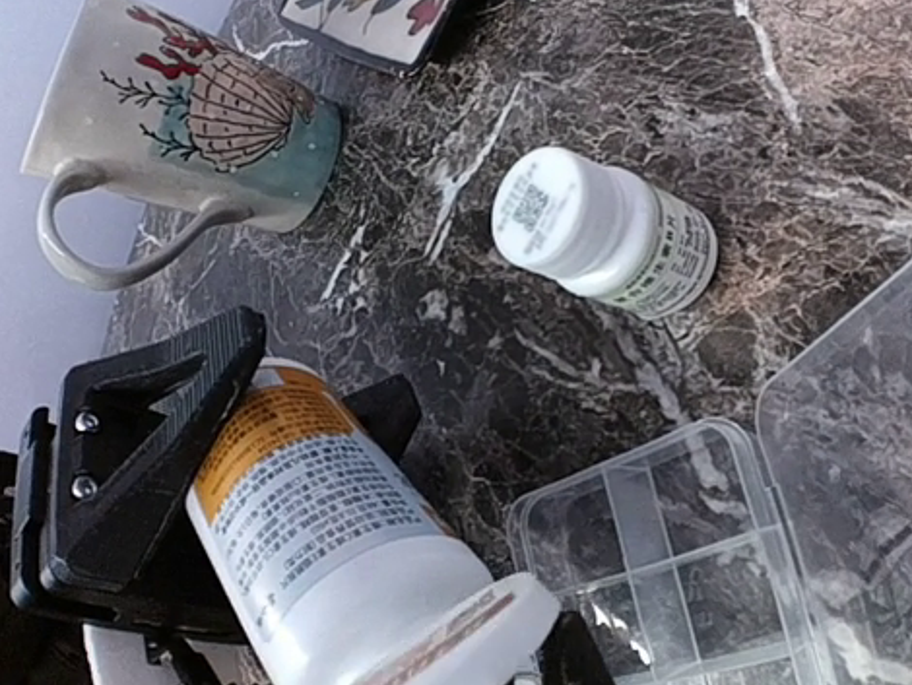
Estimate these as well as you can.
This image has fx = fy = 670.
Which side of the shell-patterned mug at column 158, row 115, left or right in the image, would need padding to protect it from a sideways knock against the small white-capped bottle at column 575, row 222?
right
Placing ten identical items end to end, which would make the shorter row: ten of the small white-capped bottle at column 575, row 222 or the shell-patterned mug?
the small white-capped bottle
Copying the photo's arrangement of the shell-patterned mug and the small white-capped bottle at column 575, row 222 onto a shelf, which side would the shell-patterned mug occupy, left or right?
left
Scanned at equal distance, which of the shell-patterned mug or the small white-capped bottle at column 575, row 222 would fill more pixels of a time-of-flight sensor's image?
the shell-patterned mug
To bring the camera into contact with one of the shell-patterned mug or the small white-capped bottle at column 575, row 222, which needs less travel?
the small white-capped bottle
Would the camera flash's light be stronger by the time it reached the small white-capped bottle at column 575, row 222 than at the shell-patterned mug?
yes
